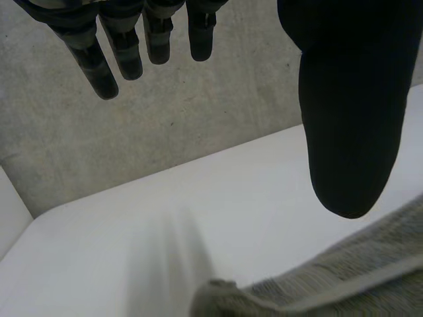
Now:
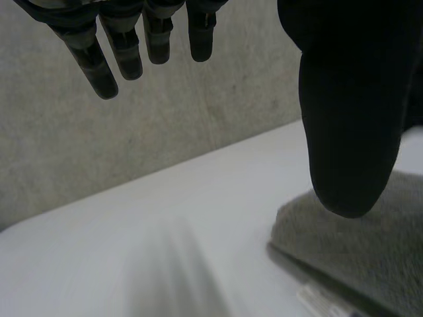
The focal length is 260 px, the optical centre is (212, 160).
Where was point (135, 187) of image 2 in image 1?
[177, 175]
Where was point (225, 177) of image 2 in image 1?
[285, 167]
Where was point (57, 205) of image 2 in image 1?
[94, 191]
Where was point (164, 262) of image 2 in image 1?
[236, 267]
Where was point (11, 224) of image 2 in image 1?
[47, 210]
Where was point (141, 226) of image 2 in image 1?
[194, 220]
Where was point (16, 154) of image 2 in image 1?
[53, 135]
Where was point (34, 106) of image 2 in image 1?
[72, 82]
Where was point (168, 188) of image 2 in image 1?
[217, 177]
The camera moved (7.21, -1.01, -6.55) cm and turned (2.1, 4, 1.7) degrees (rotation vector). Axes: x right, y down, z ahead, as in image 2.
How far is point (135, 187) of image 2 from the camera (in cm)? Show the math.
Match in image 1: (177, 175)
Lens distortion: small
Without the rotation = (177, 175) rotated by (-2.1, -4, -1.7) degrees = (159, 186)
Shift in x = 159 − 135 = 24 px
Pixels from centre = 159 − 212 = -53 px
Depth = (focal length × move right − pixels from centre × move ahead) ÷ shift = (260 × 7.21 − (-53) × (-6.55)) ÷ 24 = (1874.6 − 347.15) ÷ 24 = 1527.45 ÷ 24 = 63.6 cm
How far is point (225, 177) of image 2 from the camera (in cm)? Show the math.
Match in image 1: (285, 167)
Lens distortion: small
Without the rotation = (285, 167) rotated by (-2.1, -4, -1.7) degrees = (266, 174)
Shift in x = 266 − 225 = 41 px
Pixels from centre = 266 − 212 = 54 px
Depth = (focal length × move right − pixels from centre × move ahead) ÷ shift = (260 × 7.21 − 54 × (-6.55)) ÷ 41 = (1874.6 − (-353.7)) ÷ 41 = 2228.3 ÷ 41 = 54.3 cm
